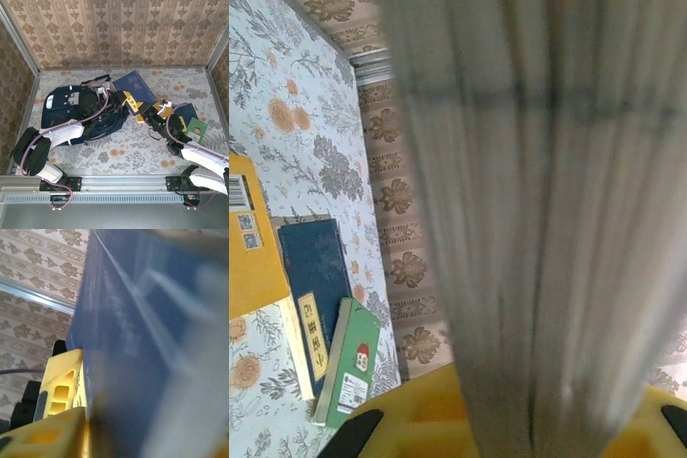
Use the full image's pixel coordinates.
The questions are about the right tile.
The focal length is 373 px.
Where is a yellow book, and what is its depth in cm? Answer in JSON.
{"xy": [235, 237], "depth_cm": 31.7}
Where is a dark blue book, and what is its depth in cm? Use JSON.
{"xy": [316, 271], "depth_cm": 43.0}
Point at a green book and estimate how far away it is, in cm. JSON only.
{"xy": [349, 368], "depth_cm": 43.9}
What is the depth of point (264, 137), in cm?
40.1
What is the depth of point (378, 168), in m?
0.711
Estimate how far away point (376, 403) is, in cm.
6.7
